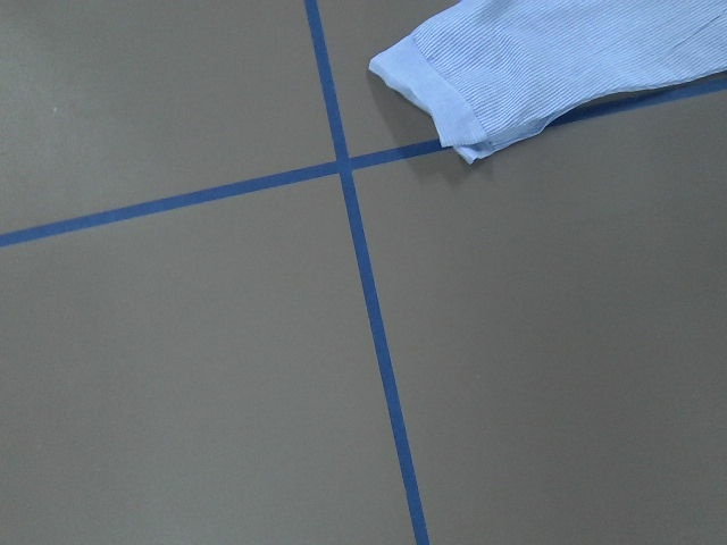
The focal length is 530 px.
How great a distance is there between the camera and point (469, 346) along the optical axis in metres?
0.408

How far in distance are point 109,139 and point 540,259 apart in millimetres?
355

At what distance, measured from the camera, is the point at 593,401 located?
0.403m

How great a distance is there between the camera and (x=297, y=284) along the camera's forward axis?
0.414 meters

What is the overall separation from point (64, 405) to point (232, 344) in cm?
14.1

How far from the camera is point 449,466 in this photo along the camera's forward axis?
40.3 cm

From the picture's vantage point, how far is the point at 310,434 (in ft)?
1.337

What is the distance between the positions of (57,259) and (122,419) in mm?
137

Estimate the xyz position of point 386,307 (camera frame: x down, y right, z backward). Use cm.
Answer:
(2.5, 1.8, -41.1)

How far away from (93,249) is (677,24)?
1.628 ft

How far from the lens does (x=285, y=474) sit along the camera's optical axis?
1.333ft

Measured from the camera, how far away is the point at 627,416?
402mm

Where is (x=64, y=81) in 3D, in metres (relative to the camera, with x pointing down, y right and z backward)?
(-0.158, -0.243, -0.427)

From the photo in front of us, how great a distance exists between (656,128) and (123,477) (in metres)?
0.497

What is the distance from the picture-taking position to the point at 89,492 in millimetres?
409

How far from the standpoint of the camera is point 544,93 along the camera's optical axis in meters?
0.406

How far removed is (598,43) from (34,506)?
57.3cm

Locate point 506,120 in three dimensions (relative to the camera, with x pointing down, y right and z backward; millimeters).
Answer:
(-117, 107, -399)
